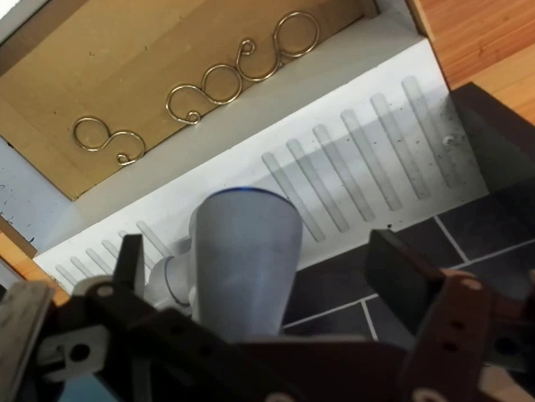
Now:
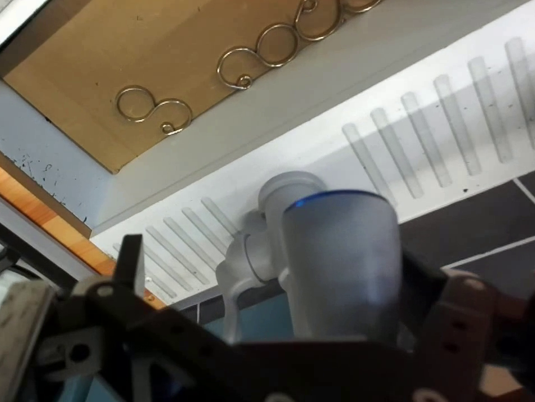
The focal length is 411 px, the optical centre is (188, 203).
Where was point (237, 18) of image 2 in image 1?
[183, 58]
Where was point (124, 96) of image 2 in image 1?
[80, 125]
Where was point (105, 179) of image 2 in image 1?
[62, 205]
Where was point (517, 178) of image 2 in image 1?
[437, 216]
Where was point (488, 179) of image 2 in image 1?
[409, 215]
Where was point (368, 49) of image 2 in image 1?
[293, 87]
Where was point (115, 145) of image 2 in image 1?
[74, 172]
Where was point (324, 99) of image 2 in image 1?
[247, 130]
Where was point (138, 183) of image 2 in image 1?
[88, 208]
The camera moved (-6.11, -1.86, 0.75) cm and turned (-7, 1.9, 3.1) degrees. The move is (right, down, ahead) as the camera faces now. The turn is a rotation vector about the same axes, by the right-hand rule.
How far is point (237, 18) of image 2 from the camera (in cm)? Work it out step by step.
Same point in image 1: (183, 58)
Lens distortion: small
Without the rotation = (183, 58) rotated by (7, -1.9, -3.1) degrees = (159, -1)
Disparity in x = 159 - 237 = -78 px
Pixels from centre = 159 - 188 = -29 px
Depth = (focal length * move right - pixels from centre * move ahead) / disparity = (411 * (-6.11) - (-29) * 0.75) / (-78) = (-2511.21 - (-21.75)) / (-78) = -2489.46 / (-78) = 31.9 cm
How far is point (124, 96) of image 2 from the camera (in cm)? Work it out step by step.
Same point in image 1: (80, 125)
Lens distortion: small
Without the rotation = (80, 125) rotated by (7, -1.9, -3.1) degrees = (56, 77)
Disparity in x = 56 - 124 = -68 px
Pixels from centre = 56 - 188 = -132 px
Depth = (focal length * move right - pixels from centre * move ahead) / disparity = (411 * (-6.11) - (-132) * 0.75) / (-68) = (-2511.21 - (-99)) / (-68) = -2412.21 / (-68) = 35.5 cm
